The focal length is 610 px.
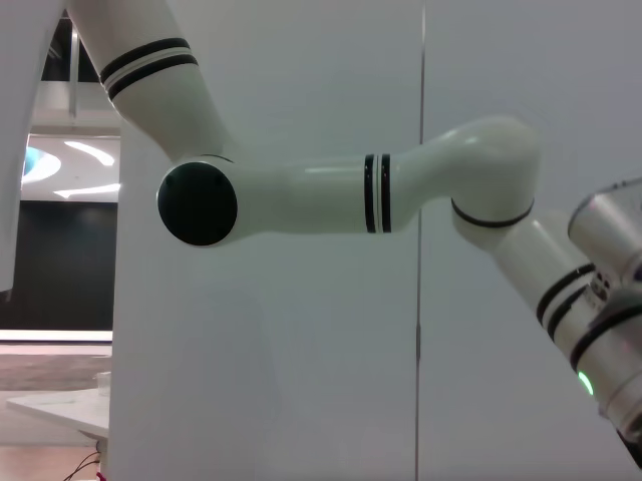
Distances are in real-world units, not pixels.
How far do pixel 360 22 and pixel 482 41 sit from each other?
16.4 centimetres

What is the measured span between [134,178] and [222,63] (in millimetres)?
188

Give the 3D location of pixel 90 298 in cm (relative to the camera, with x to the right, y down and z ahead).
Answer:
(-198.2, 46.7, 512.1)

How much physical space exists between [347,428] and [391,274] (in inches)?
8.08

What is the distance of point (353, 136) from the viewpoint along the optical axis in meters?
0.802

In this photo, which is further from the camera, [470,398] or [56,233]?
[56,233]

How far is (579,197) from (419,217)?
216 millimetres

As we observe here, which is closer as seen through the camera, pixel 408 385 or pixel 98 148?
pixel 408 385

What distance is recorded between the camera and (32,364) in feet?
14.760

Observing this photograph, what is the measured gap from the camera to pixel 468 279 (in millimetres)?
799

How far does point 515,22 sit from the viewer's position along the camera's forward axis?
821 mm

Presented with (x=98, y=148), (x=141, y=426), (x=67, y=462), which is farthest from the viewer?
(x=98, y=148)

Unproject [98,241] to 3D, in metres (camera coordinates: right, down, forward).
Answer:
(-1.928, -0.012, 5.152)

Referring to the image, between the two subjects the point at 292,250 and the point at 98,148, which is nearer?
the point at 292,250

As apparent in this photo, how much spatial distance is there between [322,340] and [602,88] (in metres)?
0.505

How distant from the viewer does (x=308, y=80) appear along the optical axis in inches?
31.57

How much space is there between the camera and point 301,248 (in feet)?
2.597

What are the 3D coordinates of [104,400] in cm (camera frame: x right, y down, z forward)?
(-45.9, 32.6, 126.4)

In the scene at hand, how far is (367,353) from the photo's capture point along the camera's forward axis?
2.580ft

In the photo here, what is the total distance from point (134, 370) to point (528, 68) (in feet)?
2.124

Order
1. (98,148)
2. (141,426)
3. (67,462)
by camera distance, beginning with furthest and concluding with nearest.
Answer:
(98,148), (67,462), (141,426)

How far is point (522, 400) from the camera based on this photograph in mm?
789

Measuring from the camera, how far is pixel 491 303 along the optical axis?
799 mm
